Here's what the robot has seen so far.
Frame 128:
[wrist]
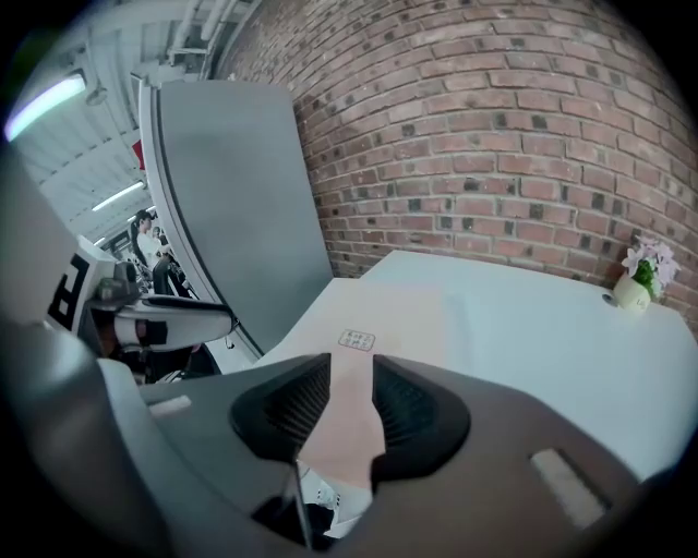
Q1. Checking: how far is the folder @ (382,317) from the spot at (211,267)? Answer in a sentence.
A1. Measured in 3D, the distance from the folder @ (382,317) to the spot at (211,267) is 49.2cm.

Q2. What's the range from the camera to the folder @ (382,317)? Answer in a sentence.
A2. The estimated depth of the folder @ (382,317) from the camera is 24.5cm.

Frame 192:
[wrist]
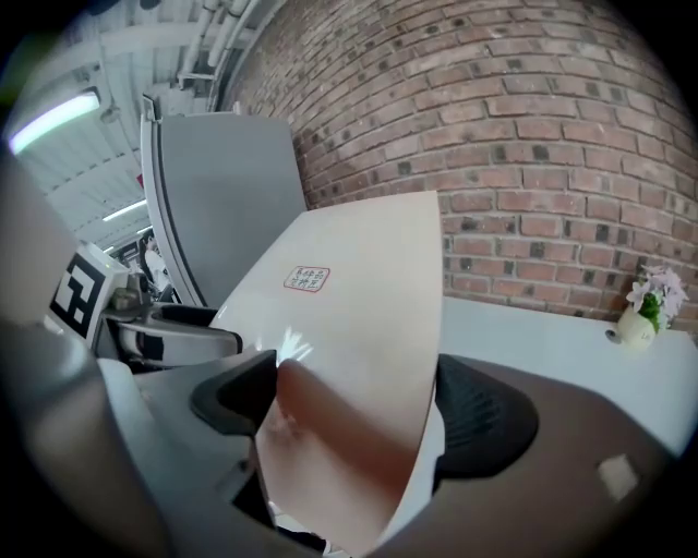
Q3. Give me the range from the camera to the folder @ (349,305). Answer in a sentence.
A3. The camera sees the folder @ (349,305) at a depth of 10.1cm.

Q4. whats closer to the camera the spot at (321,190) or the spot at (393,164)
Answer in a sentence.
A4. From the camera's viewpoint, the closer of the spot at (321,190) and the spot at (393,164) is the spot at (393,164).

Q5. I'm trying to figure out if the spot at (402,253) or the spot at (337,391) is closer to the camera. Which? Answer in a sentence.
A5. Out of the spot at (402,253) and the spot at (337,391), closest to the camera is the spot at (337,391).

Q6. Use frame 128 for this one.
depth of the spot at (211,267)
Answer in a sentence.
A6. Along the camera's viewing axis, the spot at (211,267) is 39.8cm out.

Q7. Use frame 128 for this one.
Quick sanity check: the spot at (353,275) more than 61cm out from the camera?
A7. Yes.

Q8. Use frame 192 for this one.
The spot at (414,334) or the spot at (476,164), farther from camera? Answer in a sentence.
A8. Between the spot at (414,334) and the spot at (476,164), the object deeper in the scene is the spot at (476,164).

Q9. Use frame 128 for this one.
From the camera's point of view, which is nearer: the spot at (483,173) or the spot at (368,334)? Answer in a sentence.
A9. Of the spot at (483,173) and the spot at (368,334), the one in front from the camera's view is the spot at (368,334).

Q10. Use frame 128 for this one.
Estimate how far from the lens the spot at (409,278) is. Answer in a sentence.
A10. The range from the camera to the spot at (409,278) is 44.5cm.

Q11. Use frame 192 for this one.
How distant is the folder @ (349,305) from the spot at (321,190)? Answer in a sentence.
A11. The straight-line distance between the spot at (321,190) and the folder @ (349,305) is 67.7cm.

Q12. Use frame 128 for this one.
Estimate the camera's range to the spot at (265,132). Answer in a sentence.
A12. The depth of the spot at (265,132) is 42.3cm.

